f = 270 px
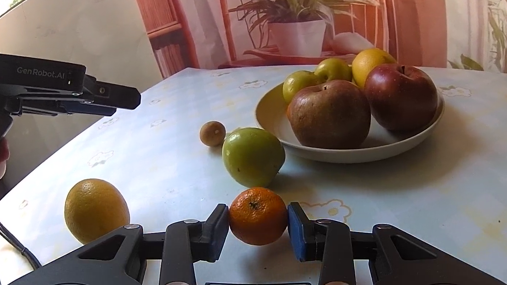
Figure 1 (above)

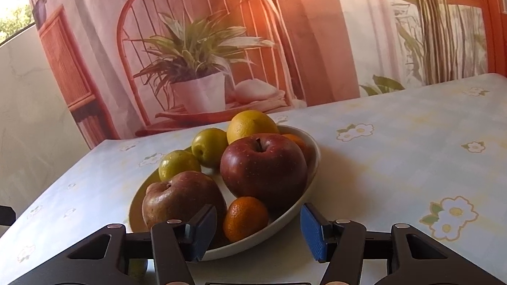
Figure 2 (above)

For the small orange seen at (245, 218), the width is 3.3 cm.
